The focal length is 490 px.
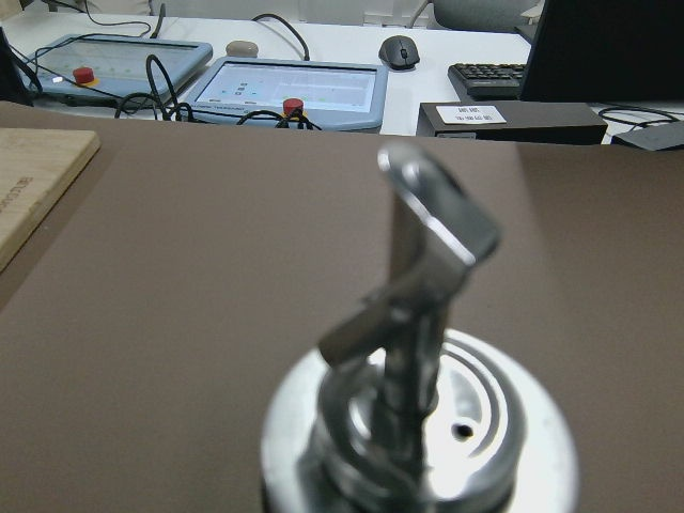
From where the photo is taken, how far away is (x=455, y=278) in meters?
0.133

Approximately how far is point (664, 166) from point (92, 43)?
0.925 meters

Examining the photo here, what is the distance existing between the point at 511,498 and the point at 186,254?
0.906ft

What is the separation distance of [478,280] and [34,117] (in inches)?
18.61

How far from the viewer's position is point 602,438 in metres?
0.269

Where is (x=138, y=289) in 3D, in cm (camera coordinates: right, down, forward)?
(-14.2, 2.4, 34.2)

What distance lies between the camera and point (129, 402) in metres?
0.276

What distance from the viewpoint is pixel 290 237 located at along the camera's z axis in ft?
1.273

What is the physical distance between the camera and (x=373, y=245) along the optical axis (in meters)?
0.383

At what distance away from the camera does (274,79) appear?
796 millimetres

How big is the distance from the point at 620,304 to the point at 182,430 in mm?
297

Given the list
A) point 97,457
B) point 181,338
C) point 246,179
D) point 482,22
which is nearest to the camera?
point 97,457

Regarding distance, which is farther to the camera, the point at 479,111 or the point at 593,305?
the point at 479,111

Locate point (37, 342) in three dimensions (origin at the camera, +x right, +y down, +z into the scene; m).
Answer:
(-0.189, 0.054, 0.305)

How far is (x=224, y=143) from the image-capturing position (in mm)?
491

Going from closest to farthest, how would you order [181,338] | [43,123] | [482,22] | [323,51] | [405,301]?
[405,301] → [181,338] → [43,123] → [323,51] → [482,22]

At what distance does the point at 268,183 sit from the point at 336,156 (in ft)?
0.254

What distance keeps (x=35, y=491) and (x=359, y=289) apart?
21.5cm

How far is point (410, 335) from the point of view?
15.0 cm

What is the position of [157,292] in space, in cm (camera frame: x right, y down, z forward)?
(-12.8, 2.6, 34.0)

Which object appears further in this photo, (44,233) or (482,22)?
(482,22)

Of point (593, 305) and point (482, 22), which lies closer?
point (593, 305)

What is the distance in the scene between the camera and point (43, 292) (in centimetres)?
33.7
